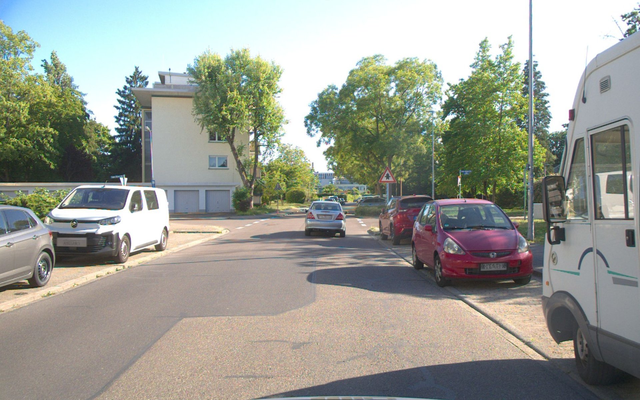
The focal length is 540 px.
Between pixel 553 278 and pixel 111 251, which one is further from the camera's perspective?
pixel 111 251

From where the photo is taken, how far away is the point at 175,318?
23.4 feet

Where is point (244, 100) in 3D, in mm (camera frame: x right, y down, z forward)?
(-7922, -8999, 52529)

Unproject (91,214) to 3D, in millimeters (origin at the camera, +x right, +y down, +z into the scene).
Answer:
(-5619, 402, 12938)

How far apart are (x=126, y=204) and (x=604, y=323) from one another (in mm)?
11960

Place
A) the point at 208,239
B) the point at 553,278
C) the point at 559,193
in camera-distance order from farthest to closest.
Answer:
the point at 208,239 → the point at 553,278 → the point at 559,193

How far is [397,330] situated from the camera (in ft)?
20.9

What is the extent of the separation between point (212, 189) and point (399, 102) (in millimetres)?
19799

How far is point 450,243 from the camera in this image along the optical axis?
9715mm

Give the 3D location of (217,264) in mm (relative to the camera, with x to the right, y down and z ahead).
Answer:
(-2631, 1575, 13176)

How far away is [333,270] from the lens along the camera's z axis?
11.9 metres

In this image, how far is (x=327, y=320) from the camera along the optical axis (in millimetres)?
6929

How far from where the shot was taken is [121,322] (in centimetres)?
690

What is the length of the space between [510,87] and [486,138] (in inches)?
182

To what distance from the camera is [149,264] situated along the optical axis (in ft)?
44.9

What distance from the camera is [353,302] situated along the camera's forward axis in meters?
8.18

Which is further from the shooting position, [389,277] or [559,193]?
[389,277]

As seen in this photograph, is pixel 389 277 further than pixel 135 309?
Yes

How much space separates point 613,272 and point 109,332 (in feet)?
17.9

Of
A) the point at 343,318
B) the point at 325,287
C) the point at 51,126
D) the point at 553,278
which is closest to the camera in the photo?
the point at 553,278

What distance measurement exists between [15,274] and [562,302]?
8107 mm

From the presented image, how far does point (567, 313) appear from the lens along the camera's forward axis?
507 centimetres

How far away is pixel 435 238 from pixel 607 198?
6.06m
